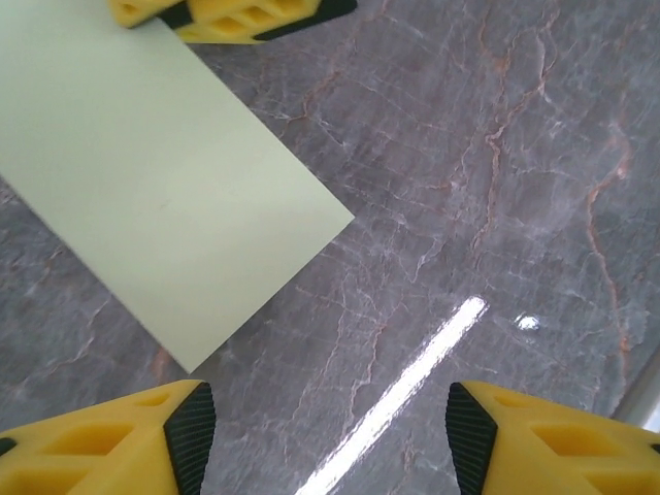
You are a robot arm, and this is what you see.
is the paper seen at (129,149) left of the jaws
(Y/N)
Y
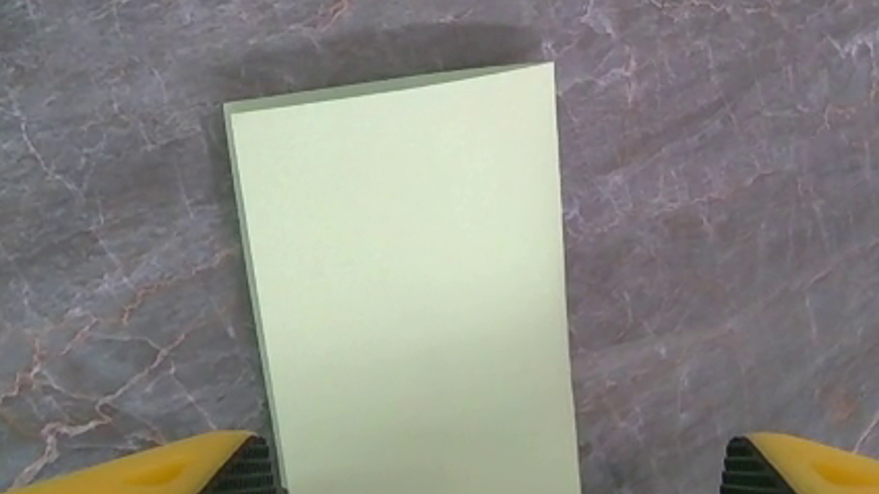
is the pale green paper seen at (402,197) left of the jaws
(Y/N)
Y
